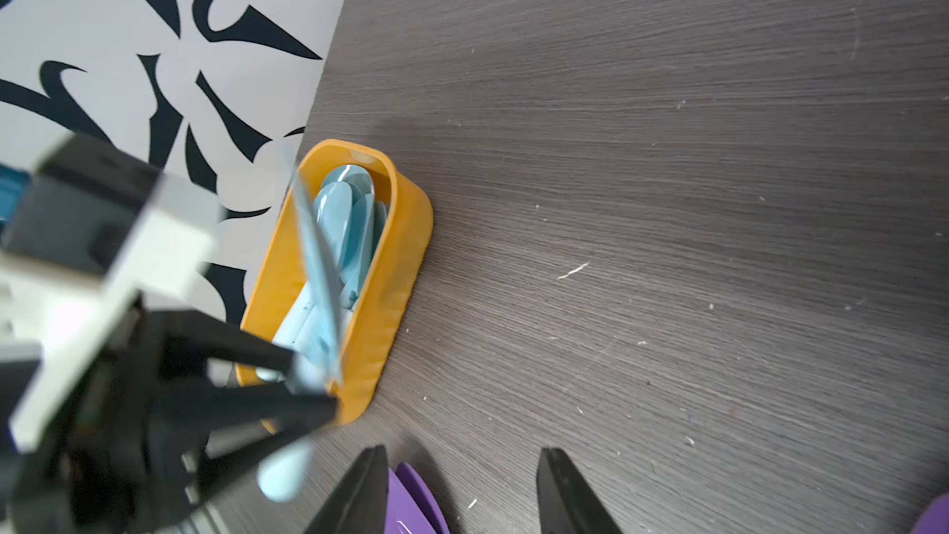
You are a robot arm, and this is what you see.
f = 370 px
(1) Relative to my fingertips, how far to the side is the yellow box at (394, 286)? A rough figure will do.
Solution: left 7 centimetres
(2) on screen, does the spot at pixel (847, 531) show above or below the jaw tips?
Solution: below
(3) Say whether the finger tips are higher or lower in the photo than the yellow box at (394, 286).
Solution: lower
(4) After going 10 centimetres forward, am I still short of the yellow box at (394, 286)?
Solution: yes
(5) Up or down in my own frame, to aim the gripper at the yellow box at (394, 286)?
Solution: down
